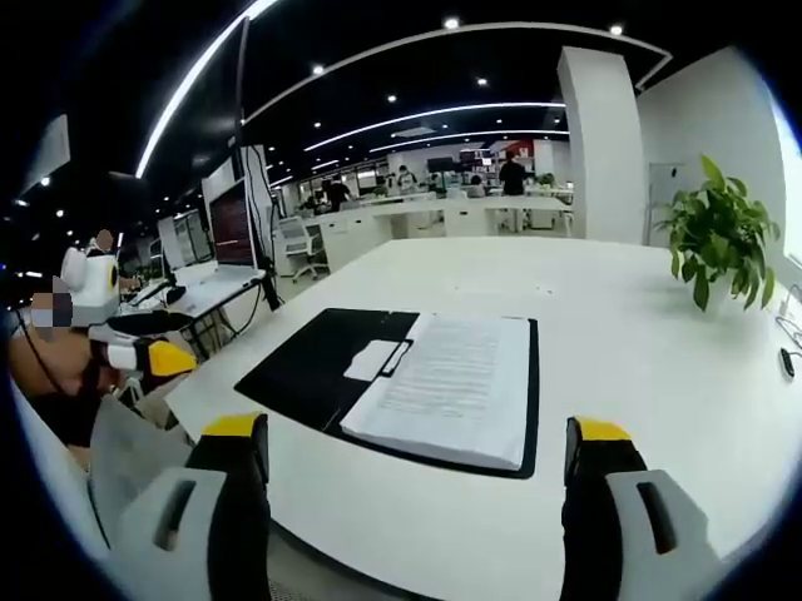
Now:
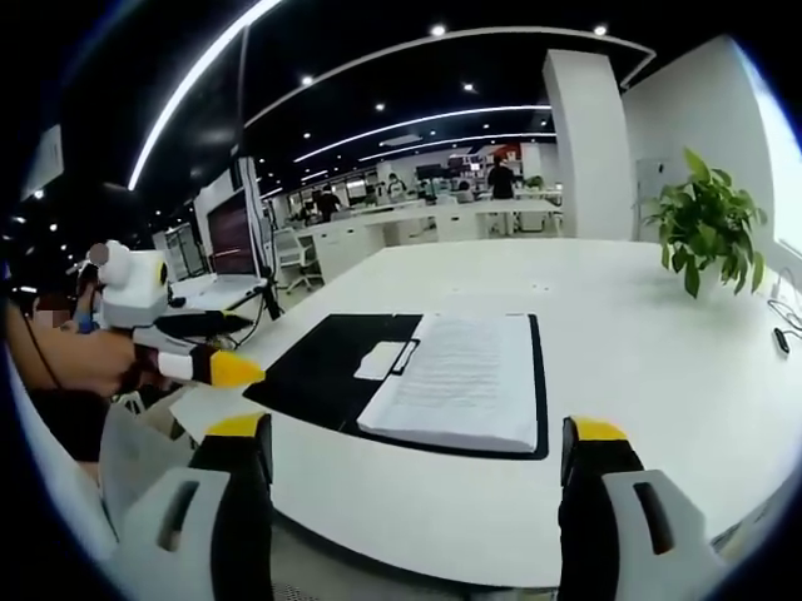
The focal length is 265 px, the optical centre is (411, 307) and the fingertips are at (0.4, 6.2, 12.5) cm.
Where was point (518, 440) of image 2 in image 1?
[502, 457]
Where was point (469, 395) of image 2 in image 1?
[457, 403]
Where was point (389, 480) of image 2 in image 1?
[369, 487]
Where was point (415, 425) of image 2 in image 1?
[400, 432]
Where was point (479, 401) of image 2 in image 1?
[467, 411]
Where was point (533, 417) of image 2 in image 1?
[521, 432]
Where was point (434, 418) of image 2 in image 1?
[419, 426]
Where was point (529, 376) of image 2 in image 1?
[522, 386]
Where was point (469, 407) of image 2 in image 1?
[456, 417]
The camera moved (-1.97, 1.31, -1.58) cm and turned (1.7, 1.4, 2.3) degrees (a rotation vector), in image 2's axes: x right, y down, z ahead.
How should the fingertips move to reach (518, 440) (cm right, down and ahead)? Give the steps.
Same point in image 1: (502, 457)
Lens distortion: too large to triangulate
Depth by eye: about 23.7 cm
Right of the camera: about 11.3 cm
Down from the camera: about 14.0 cm
From the fingertips = (right, down, depth) - fingertips = (11.3, 14.0, 23.7) - (0.4, 6.2, 12.5) = (10.9, 7.8, 11.2) cm
Is that point where the fingertips would close? no
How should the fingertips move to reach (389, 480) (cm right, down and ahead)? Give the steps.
Same point in image 1: (369, 487)
Lens distortion: too large to triangulate
Depth by eye: about 23.6 cm
Right of the camera: about -2.4 cm
Down from the camera: about 18.2 cm
From the fingertips = (right, down, depth) - fingertips = (-2.4, 18.2, 23.6) - (0.4, 6.2, 12.5) = (-2.8, 12.0, 11.1) cm
Is that point where the fingertips would close? no
